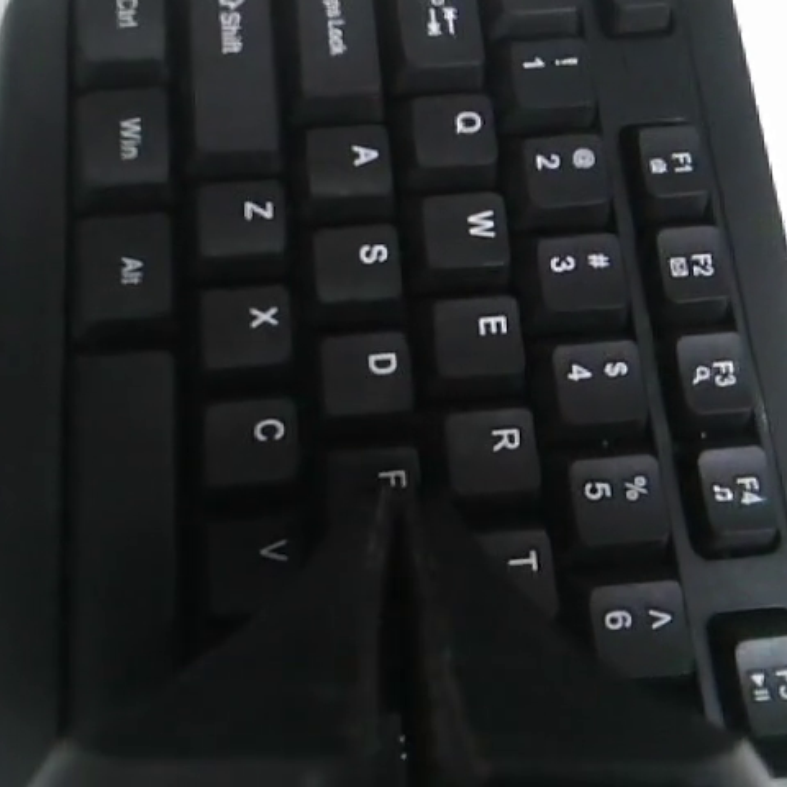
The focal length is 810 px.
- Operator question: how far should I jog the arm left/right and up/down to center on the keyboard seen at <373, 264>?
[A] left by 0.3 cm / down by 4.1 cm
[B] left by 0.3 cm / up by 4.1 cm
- [B] left by 0.3 cm / up by 4.1 cm
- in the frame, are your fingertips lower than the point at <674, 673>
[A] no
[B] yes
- [A] no
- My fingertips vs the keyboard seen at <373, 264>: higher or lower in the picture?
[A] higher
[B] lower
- [B] lower
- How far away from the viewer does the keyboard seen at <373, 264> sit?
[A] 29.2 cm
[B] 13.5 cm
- [B] 13.5 cm
